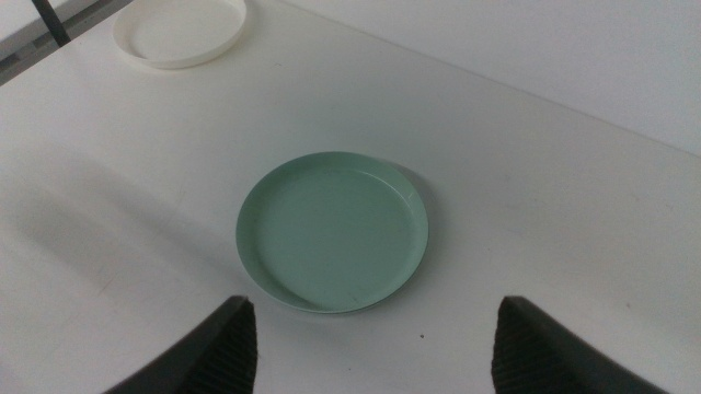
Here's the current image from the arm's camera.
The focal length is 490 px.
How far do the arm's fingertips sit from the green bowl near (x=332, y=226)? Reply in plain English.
I estimate 0.376 meters.
